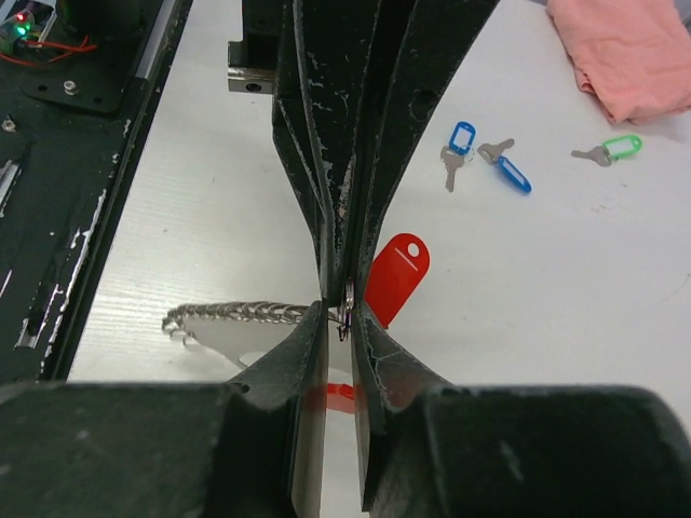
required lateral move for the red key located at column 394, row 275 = right
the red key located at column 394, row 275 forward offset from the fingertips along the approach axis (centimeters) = 2.4
